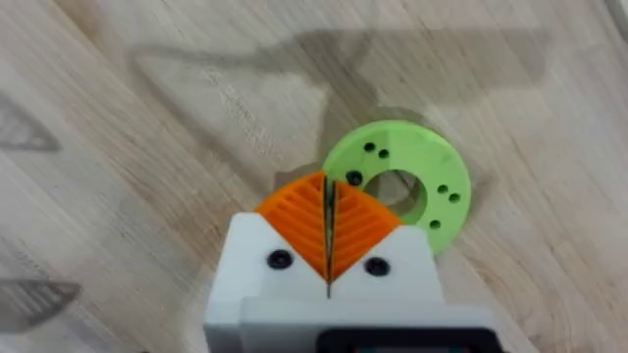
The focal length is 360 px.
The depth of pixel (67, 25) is 20 cm.
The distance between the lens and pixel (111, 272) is 24 cm.
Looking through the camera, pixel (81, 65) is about 21 cm away.
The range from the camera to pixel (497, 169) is 22 cm.
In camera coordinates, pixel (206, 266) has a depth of 24 cm.
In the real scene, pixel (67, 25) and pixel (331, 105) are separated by 16 cm, point to point.
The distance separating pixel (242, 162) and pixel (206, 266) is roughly 8 cm.
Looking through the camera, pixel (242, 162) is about 22 cm away.
